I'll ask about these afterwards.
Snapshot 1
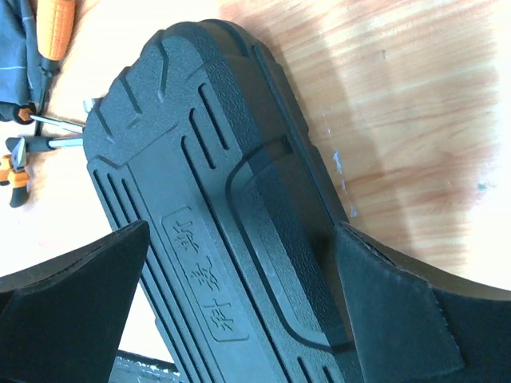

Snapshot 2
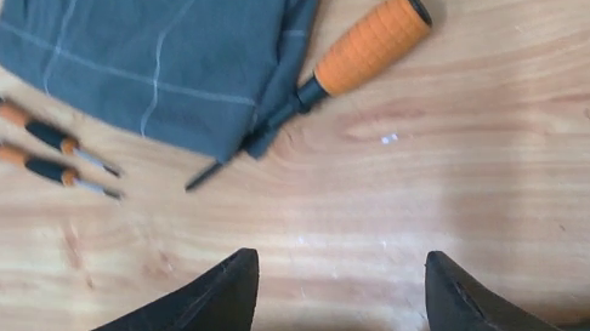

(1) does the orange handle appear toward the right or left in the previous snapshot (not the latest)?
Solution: left
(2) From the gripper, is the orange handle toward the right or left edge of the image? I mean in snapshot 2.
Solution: right
